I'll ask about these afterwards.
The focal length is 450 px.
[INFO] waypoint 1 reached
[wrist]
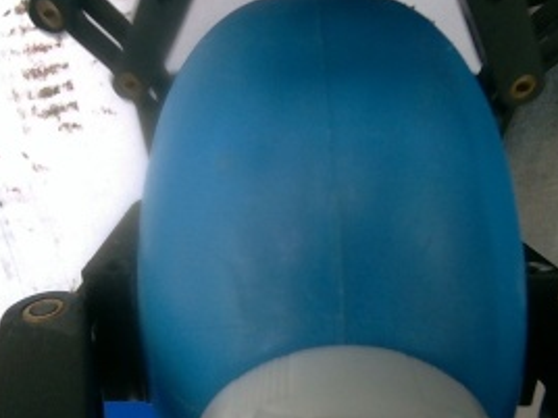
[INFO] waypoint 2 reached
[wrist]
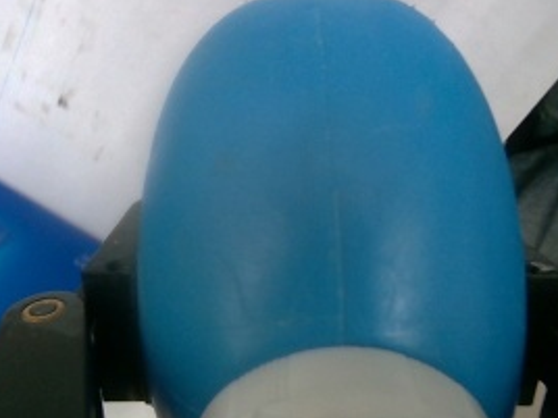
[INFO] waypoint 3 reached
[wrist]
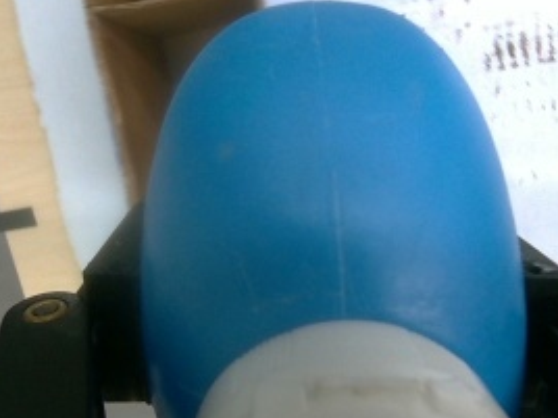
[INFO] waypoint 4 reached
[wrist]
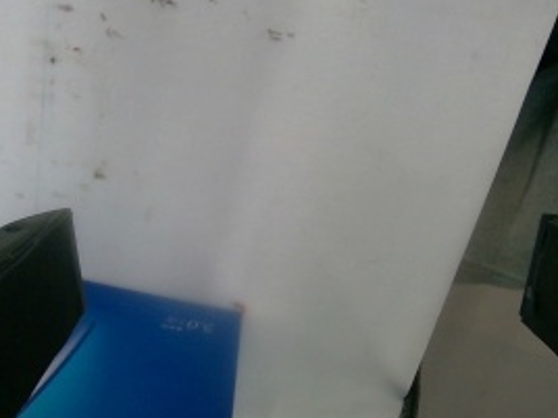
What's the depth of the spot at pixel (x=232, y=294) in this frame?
0.328 m
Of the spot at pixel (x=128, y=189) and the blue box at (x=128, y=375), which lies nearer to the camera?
The blue box at (x=128, y=375)
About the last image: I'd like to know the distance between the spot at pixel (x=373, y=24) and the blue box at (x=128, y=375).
0.247 m
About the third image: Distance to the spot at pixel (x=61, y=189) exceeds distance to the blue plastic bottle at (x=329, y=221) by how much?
0.387 m
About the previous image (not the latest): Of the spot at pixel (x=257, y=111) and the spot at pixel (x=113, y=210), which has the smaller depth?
The spot at pixel (x=257, y=111)
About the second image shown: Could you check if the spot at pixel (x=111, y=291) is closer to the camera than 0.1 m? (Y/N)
Y
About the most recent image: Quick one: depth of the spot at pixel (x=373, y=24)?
0.272 m
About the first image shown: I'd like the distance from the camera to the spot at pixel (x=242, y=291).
0.064 m
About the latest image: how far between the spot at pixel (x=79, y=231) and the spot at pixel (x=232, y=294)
0.116 m
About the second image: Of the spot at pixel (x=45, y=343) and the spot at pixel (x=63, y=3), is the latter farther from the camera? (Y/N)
Y
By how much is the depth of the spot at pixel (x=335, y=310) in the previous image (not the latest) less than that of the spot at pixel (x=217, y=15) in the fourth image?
0.205 m
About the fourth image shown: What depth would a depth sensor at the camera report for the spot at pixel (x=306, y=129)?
0.291 m
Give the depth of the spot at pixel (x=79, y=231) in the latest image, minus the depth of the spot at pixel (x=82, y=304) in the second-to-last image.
0.235 m
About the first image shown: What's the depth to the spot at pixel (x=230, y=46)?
0.076 m
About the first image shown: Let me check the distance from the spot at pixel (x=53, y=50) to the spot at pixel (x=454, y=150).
0.245 m
